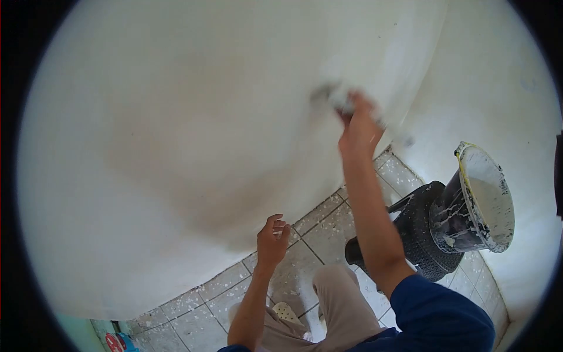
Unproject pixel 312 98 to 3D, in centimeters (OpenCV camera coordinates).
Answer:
(3.4, -14.0, 30.8)

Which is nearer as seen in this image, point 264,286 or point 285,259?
point 264,286

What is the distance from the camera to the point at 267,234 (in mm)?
407

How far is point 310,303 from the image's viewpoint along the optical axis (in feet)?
2.19

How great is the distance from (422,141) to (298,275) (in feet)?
3.23

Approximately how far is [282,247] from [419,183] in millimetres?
1097

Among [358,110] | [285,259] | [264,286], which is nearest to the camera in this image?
[358,110]

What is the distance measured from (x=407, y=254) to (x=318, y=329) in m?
0.52

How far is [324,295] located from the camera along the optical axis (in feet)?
1.50

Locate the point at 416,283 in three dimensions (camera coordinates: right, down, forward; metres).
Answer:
(0.182, 0.161, 0.184)

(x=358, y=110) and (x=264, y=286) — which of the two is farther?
(x=264, y=286)

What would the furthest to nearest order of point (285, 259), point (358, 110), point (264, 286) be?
point (285, 259), point (264, 286), point (358, 110)

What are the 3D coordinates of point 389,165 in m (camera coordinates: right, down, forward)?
(0.640, -0.063, 1.086)

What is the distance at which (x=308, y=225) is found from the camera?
884 mm

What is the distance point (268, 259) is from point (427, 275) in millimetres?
515

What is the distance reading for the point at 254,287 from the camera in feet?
1.09

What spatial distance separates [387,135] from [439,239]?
0.90m

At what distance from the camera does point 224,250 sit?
584 millimetres

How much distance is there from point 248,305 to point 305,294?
1.610ft

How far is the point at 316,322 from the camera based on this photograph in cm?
60.3

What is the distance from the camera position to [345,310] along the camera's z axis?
0.38 meters

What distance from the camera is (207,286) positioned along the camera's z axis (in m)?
0.68
